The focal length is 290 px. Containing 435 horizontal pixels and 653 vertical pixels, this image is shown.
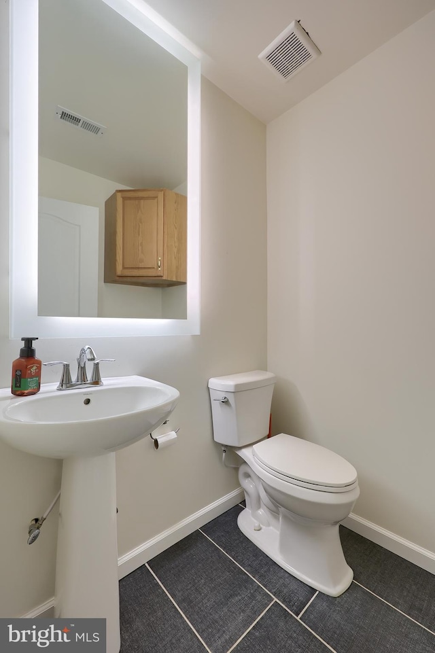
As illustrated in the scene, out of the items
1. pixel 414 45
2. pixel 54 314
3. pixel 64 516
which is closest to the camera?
pixel 64 516

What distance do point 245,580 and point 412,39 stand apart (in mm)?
2481

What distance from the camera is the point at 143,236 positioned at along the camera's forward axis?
1334mm

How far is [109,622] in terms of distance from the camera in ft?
2.95

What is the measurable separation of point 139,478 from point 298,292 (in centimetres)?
131

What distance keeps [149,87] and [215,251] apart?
823mm

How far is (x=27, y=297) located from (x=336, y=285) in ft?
4.74

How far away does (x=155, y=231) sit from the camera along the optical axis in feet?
4.50

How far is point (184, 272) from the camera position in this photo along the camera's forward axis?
1461 millimetres

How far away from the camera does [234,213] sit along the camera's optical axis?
170cm

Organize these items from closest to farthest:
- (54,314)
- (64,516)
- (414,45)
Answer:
(64,516), (54,314), (414,45)

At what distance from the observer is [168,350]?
1.38 meters

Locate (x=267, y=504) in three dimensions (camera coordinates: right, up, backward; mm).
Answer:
(250, -891, -1428)

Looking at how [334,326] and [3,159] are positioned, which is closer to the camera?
[3,159]

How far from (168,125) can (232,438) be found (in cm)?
163

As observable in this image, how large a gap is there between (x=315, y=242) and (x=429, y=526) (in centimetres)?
147

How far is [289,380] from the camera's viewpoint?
179 centimetres

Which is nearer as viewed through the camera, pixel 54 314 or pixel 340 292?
pixel 54 314

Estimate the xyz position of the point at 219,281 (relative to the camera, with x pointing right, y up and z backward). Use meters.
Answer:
(0.01, 0.25, -1.62)

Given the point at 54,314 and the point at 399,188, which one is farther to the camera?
the point at 399,188

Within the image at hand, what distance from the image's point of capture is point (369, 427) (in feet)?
4.75

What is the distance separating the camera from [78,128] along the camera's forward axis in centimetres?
116

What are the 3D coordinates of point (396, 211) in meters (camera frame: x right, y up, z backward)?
(0.85, 0.54, -1.35)
